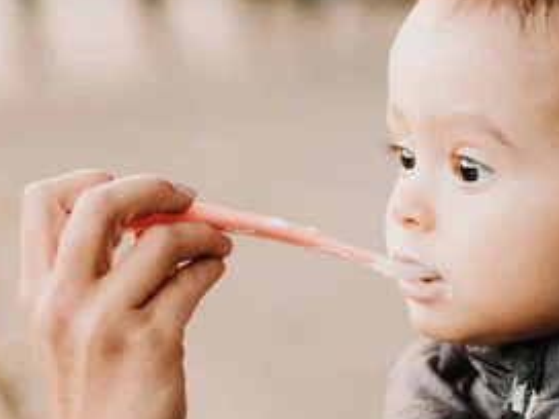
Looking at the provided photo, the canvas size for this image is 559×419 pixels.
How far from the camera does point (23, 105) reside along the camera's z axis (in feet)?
27.0

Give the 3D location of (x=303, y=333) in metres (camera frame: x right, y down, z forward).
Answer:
(0.09, 0.46, 4.89)

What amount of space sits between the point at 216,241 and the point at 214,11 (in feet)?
34.9

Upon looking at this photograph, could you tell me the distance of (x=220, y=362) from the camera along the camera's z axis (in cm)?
465

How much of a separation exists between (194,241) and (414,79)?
1.00 ft

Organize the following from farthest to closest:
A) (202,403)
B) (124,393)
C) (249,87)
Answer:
(249,87)
(202,403)
(124,393)

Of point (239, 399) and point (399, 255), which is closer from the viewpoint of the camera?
point (399, 255)

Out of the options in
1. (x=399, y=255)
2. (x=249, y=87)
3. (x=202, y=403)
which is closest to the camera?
(x=399, y=255)

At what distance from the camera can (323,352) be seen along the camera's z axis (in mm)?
4716

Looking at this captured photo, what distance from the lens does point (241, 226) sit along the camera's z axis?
4.51 feet

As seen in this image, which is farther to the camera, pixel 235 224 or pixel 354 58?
pixel 354 58

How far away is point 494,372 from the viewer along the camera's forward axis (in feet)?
4.94

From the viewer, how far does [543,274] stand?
1359 millimetres

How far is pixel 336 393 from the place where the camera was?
4402mm

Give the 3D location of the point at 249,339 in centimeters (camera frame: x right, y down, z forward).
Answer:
(-11, 48, 486)

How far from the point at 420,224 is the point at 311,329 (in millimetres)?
3557

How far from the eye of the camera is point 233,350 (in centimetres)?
477

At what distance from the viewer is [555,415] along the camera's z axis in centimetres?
136

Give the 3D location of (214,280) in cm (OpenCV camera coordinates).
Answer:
(-6, 7, 130)

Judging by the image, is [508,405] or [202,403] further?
[202,403]

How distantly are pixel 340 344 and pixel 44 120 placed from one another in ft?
11.6

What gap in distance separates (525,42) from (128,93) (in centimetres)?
724

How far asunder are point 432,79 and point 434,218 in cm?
14
